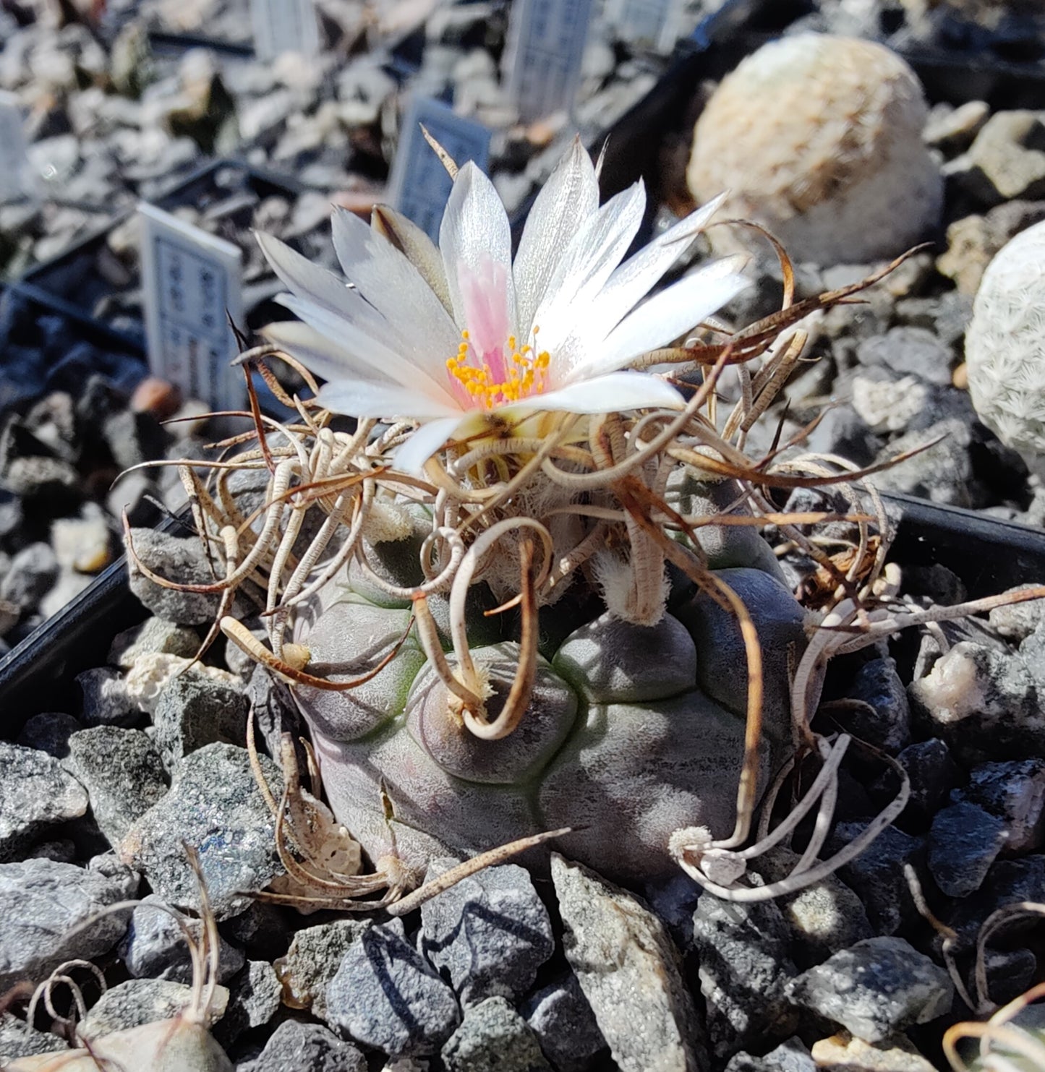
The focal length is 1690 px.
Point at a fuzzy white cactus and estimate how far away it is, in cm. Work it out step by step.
Location: (822, 149)
Endpoints: (712, 95), (940, 207)
Size in pixels = √((940 - 712)² + (207 - 95)²) = 254 px
Real size ≈ 3.3 cm
Depth = focal length · real size / size in pixels = 1690 · 3.3 / 254 = 22.0 cm
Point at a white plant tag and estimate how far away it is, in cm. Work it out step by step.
Location: (192, 308)
Endpoints: (168, 213), (215, 408)
Size in pixels = √((215 - 168)² + (408 - 213)²) = 201 px
Real size ≈ 2.4 cm
Depth = focal length · real size / size in pixels = 1690 · 2.4 / 201 = 20.2 cm
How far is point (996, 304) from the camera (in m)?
0.164
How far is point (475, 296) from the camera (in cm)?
12.0
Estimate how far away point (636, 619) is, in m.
0.117
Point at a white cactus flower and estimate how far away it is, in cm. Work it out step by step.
Location: (495, 309)
Endpoints: (272, 339), (739, 275)
Size in pixels = √((739 - 272)² + (339 - 275)²) = 471 px
Real size ≈ 3.3 cm
Depth = focal length · real size / size in pixels = 1690 · 3.3 / 471 = 11.8 cm
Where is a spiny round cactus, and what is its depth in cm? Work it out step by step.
Location: (577, 726)
Endpoints: (315, 743), (787, 679)
Size in pixels = √((787 - 315)² + (743 - 679)²) = 476 px
Real size ≈ 3.4 cm
Depth = focal length · real size / size in pixels = 1690 · 3.4 / 476 = 12.1 cm
